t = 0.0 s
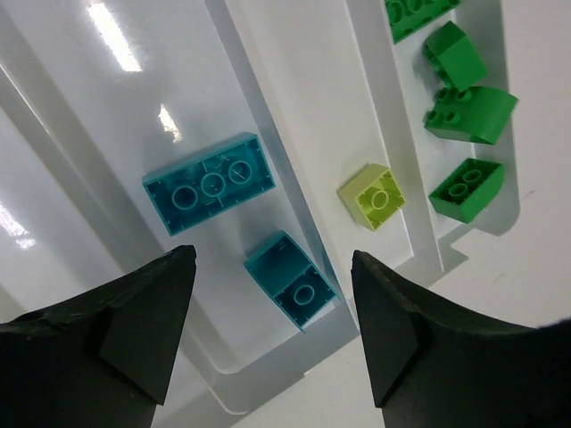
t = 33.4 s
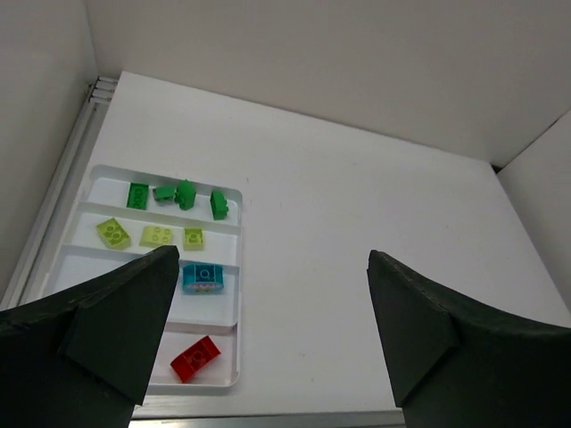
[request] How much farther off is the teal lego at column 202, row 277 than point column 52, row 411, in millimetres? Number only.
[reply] 457
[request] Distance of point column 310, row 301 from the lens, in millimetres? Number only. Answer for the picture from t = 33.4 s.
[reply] 619
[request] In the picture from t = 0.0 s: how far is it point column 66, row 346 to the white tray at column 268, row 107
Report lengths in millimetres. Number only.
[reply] 160
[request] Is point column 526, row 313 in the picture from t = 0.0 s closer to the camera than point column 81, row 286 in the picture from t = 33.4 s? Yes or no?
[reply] No.
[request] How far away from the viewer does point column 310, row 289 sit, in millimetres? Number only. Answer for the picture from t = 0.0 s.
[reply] 207
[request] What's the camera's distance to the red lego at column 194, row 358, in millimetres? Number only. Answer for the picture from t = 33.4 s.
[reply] 477
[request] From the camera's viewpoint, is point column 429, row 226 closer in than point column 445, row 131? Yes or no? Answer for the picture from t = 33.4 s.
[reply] Yes.
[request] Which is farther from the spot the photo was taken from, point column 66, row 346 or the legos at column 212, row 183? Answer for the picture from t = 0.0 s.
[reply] legos at column 212, row 183
